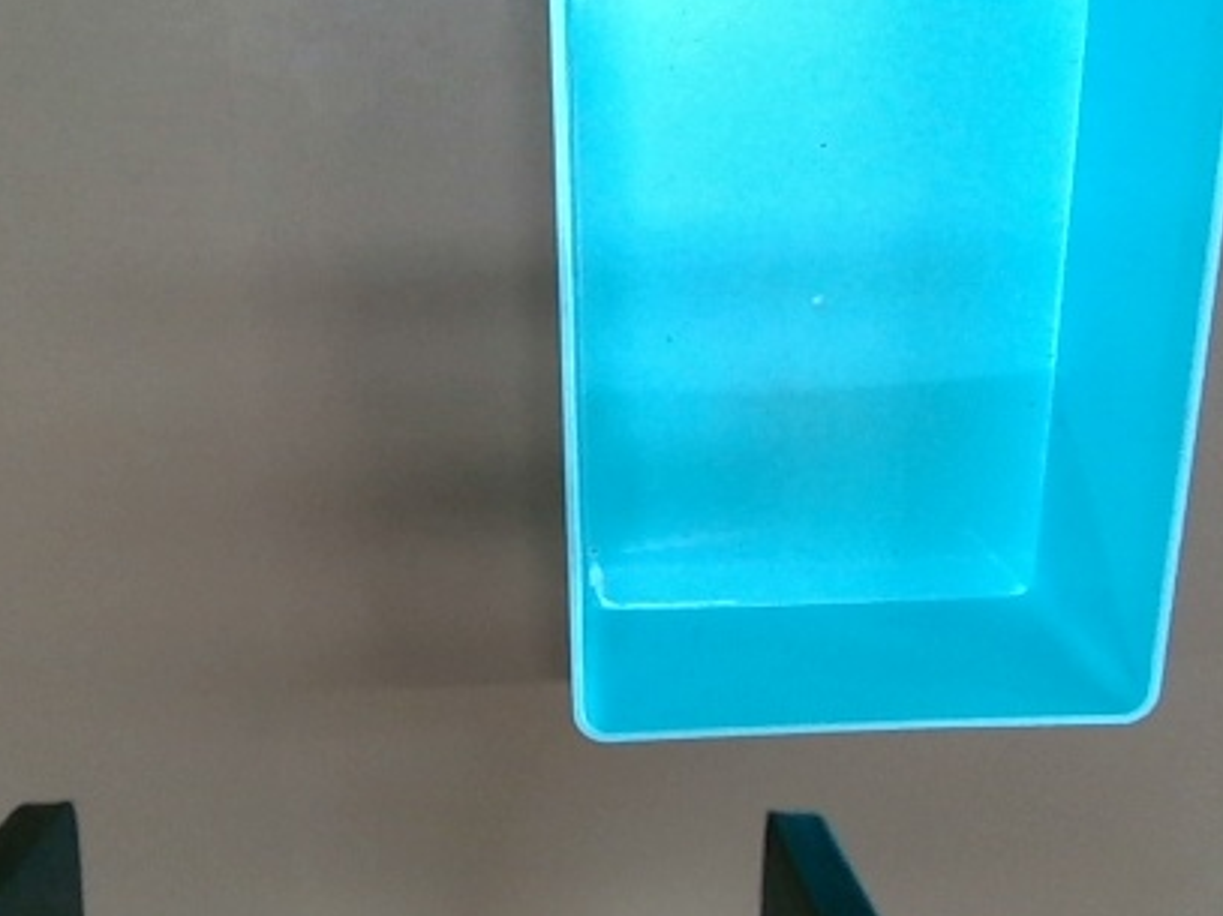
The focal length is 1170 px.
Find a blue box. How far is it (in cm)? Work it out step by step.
Position in the image: (893, 151)
Edge pixels: (563, 322), (1212, 301)
Size in pixels = √((1212 − 563)² + (322 − 301)²) = 649 px
Physical size ≈ 26.0 cm
Distance from the camera = focal length × physical size ÷ size in pixels = 1170 × 26.0 ÷ 649 = 46.9 cm
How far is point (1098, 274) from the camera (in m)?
0.500
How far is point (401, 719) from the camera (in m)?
0.597
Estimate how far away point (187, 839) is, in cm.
61.9
